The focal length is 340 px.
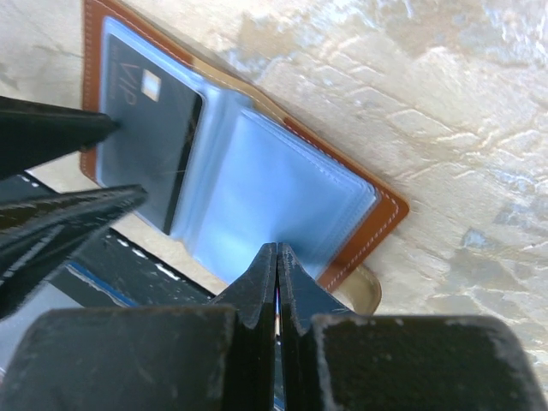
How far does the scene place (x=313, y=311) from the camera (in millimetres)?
76

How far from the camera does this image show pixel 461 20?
0.313ft

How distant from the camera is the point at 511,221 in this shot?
117 mm

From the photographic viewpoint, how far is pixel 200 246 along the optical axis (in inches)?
7.02

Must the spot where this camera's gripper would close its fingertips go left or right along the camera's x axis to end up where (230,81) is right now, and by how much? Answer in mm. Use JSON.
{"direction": "left", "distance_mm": 18}

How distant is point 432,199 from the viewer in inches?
4.93

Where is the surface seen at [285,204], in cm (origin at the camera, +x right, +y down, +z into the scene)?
(0.2, -0.3, 14.1)

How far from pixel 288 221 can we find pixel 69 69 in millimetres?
135

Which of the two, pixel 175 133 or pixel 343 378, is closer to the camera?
pixel 343 378

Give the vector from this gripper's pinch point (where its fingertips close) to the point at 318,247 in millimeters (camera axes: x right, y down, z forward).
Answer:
(18, -2, -6)

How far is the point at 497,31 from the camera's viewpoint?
0.307 ft

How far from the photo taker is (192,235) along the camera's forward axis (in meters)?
0.177

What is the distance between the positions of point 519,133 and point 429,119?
27 millimetres

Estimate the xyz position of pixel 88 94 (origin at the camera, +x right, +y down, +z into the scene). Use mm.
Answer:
(-95, -57, 165)

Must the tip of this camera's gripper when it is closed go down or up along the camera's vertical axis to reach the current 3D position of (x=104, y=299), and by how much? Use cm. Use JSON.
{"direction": "down", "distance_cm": 5.2}

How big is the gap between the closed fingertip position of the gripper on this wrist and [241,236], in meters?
0.022

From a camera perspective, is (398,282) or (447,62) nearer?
(447,62)

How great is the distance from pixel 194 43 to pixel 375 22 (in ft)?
0.230

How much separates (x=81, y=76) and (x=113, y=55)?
0.119 feet

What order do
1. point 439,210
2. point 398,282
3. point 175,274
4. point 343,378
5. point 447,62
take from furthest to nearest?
point 175,274
point 398,282
point 439,210
point 447,62
point 343,378

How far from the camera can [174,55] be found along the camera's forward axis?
133mm

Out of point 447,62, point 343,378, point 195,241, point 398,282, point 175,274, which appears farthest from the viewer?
point 175,274

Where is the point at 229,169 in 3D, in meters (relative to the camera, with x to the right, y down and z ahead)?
(-0.022, -0.018, 0.146)

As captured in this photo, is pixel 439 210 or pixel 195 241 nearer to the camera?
pixel 439 210

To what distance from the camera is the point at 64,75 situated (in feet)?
0.561

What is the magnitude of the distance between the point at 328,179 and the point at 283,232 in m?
0.034

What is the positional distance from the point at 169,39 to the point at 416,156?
106 mm
